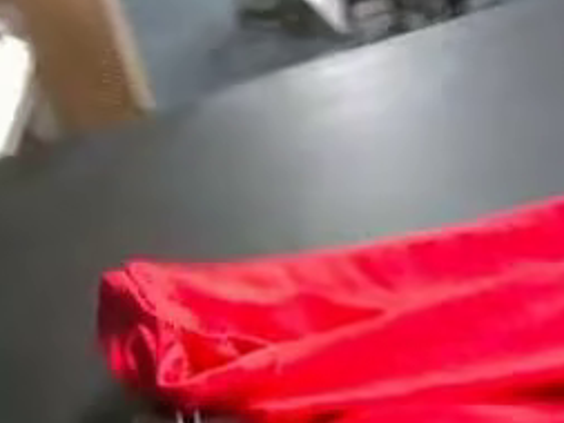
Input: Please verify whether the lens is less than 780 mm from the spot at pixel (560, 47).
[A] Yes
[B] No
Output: A
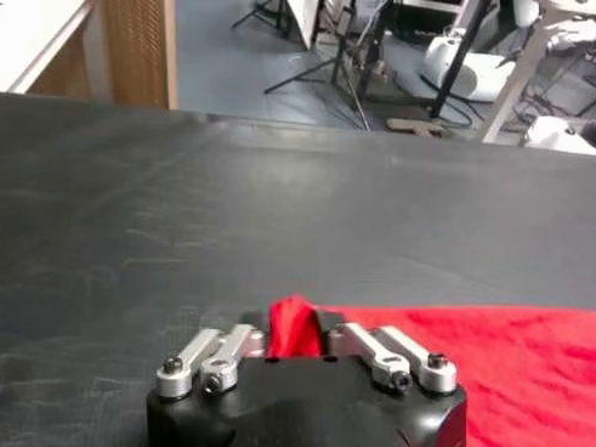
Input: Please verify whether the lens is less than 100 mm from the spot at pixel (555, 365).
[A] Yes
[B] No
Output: B
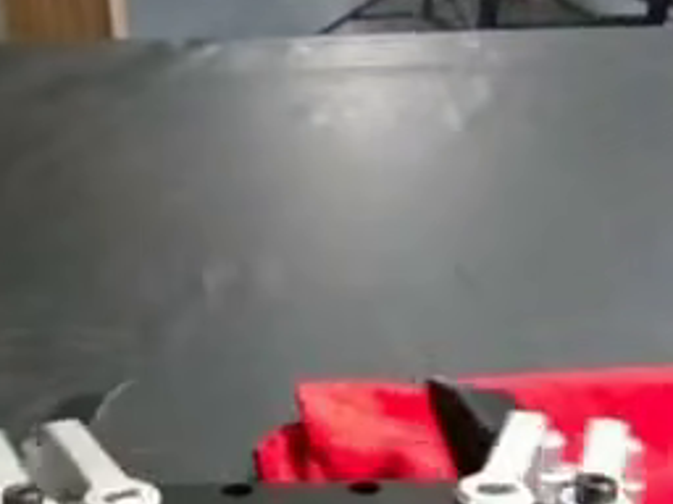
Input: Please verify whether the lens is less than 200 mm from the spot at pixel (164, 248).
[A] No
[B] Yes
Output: A
